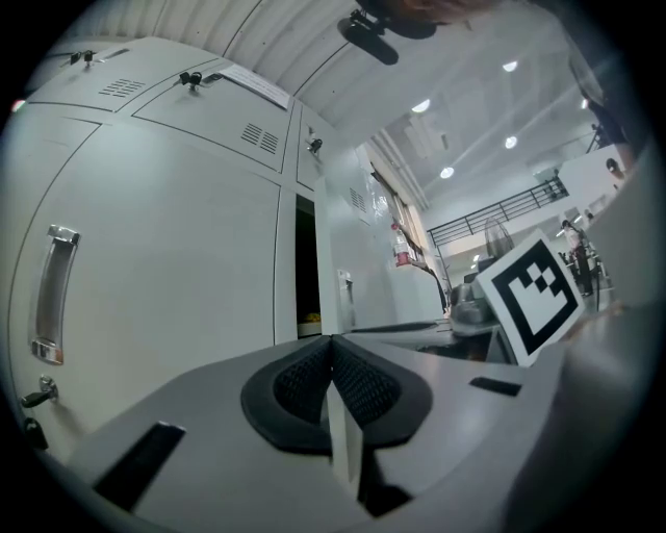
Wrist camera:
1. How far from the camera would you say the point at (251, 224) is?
Depth: 17.7cm.
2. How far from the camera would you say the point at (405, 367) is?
Depth: 6.2cm.
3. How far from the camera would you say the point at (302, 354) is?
Depth: 8.1cm.
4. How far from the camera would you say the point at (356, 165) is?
Depth: 52.9cm.
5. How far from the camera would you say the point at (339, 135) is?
Depth: 52.3cm.
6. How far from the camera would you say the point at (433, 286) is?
Depth: 62.2cm.
